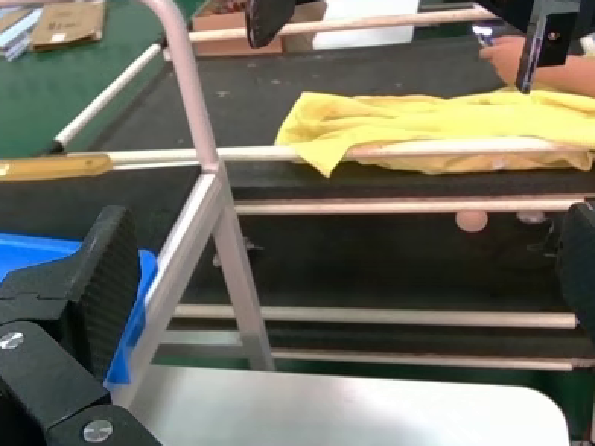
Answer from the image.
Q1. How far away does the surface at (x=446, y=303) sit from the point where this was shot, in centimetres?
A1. 139.4 centimetres.

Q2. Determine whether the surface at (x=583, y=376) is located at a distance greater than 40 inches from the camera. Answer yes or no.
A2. Yes.

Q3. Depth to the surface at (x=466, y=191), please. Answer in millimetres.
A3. 1101 millimetres.

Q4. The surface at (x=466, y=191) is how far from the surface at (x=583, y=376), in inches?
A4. 27.3 inches.

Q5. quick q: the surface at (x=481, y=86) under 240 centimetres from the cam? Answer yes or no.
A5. Yes.

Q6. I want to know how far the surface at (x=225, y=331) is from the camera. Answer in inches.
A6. 58.8 inches.

